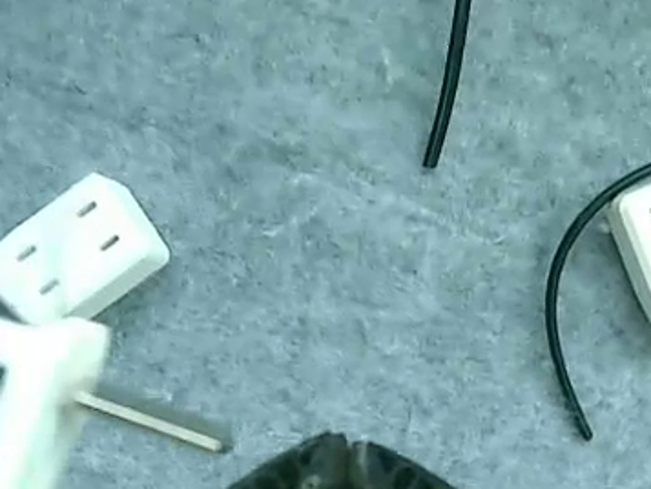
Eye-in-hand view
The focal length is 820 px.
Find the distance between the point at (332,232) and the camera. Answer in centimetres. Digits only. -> 25.9
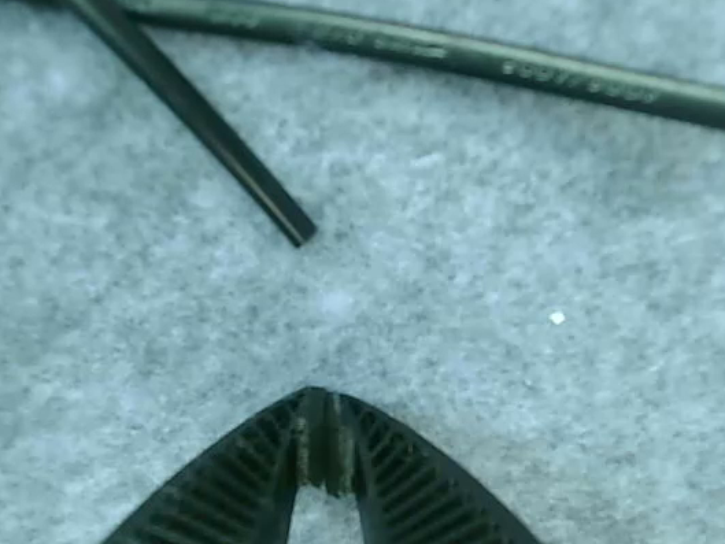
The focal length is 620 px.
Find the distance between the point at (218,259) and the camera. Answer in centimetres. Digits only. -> 10.4
